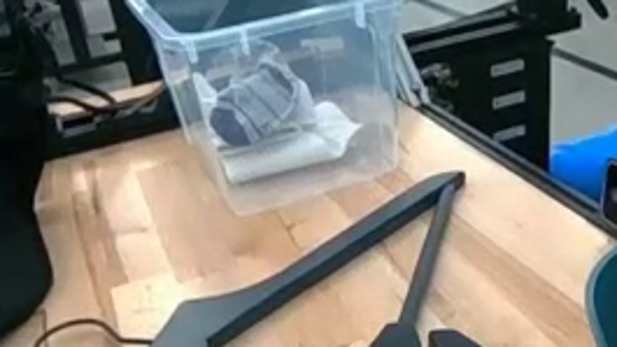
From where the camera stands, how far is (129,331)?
1.605 feet

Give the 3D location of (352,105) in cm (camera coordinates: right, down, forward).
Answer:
(3.5, -5.2, 59.1)

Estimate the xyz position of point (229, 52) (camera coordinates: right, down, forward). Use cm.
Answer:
(-5.4, -8.4, 53.7)

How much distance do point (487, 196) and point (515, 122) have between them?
1.419 feet

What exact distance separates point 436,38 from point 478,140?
26.5 cm

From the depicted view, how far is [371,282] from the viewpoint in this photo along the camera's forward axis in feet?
1.632

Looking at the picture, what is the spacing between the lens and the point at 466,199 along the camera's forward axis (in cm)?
57.6

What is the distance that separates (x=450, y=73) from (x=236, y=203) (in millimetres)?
407

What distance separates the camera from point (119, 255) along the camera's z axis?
0.581 metres

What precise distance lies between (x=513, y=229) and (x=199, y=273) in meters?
0.225

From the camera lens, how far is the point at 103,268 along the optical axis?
0.566 metres

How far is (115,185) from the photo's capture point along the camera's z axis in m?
0.699

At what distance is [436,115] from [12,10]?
39.6 cm

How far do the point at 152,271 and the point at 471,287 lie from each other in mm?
231

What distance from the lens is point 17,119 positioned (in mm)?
696

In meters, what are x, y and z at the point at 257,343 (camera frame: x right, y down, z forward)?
(-0.031, 0.104, 0.459)

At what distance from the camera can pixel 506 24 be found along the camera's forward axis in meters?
0.911

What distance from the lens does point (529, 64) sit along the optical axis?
0.937 metres
